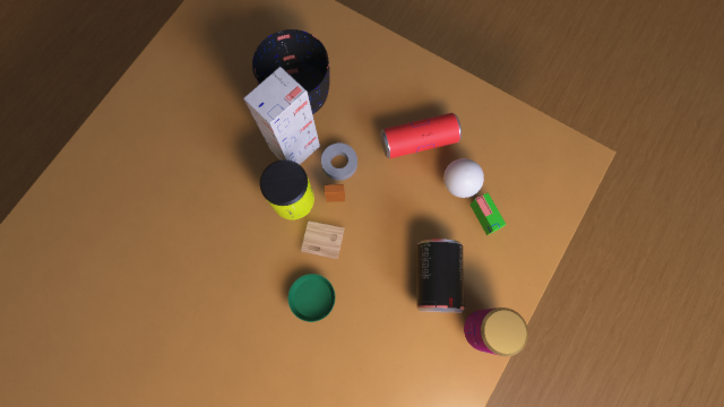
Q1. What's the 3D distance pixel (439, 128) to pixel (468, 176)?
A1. 4.0 inches

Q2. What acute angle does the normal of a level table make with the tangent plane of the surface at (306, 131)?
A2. 0 degrees

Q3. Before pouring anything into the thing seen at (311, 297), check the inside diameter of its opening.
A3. 2.9 inches

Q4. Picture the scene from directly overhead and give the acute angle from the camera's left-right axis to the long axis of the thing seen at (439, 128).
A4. 14 degrees

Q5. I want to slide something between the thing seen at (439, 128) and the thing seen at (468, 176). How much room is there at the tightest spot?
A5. 1.4 inches

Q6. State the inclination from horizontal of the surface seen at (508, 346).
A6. 1 degree

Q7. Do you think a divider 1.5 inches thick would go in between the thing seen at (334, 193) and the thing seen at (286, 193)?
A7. no

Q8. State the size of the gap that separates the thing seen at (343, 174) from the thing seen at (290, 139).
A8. 0.7 inches

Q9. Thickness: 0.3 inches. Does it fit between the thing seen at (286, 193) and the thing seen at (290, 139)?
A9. yes

